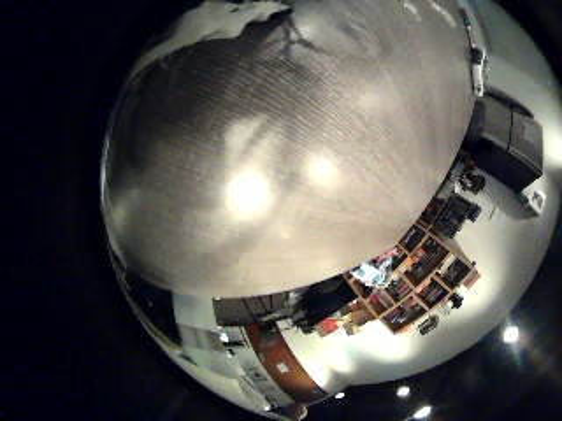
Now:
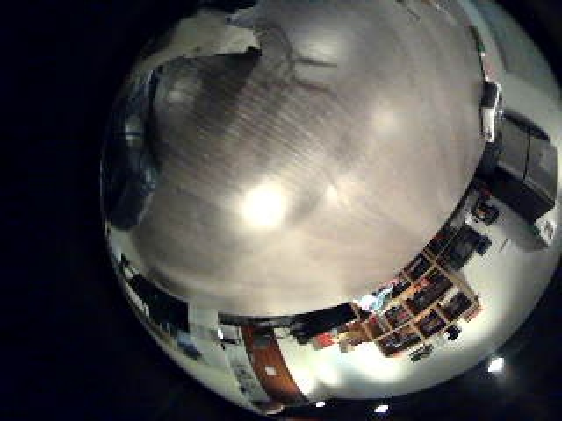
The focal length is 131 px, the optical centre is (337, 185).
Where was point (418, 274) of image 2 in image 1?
[413, 245]
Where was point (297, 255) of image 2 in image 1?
[371, 109]
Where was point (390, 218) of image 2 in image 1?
[432, 112]
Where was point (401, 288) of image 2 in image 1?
[397, 261]
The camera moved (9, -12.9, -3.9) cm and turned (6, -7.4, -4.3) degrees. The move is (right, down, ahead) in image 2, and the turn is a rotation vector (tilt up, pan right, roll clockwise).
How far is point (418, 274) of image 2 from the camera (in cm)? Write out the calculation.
Same point in image 1: (413, 245)
Lens distortion: too large to triangulate
Depth ≈ 150.1 cm
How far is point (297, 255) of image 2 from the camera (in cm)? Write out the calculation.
Same point in image 1: (371, 109)
Lens distortion: too large to triangulate
Depth ≈ 13.6 cm
